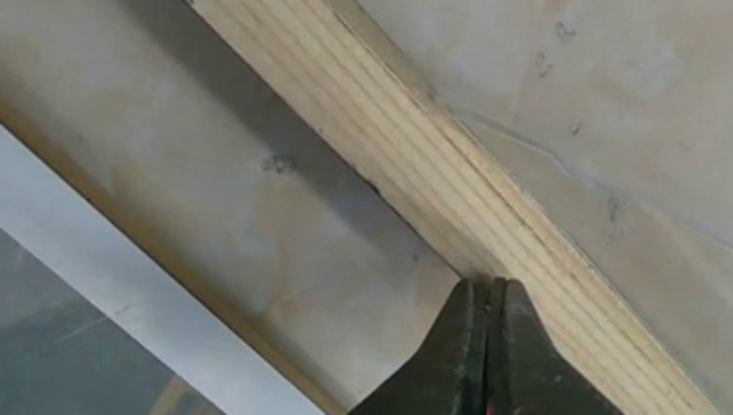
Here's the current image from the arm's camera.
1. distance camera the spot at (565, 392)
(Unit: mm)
92
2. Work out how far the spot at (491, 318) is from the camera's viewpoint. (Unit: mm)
124
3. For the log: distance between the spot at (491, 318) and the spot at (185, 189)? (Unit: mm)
60
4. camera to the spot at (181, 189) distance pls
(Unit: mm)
153
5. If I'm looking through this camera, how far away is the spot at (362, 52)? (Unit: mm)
137
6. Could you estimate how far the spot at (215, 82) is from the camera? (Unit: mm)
148
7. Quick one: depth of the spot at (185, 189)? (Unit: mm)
153
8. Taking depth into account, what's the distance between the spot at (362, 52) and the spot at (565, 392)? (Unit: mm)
67
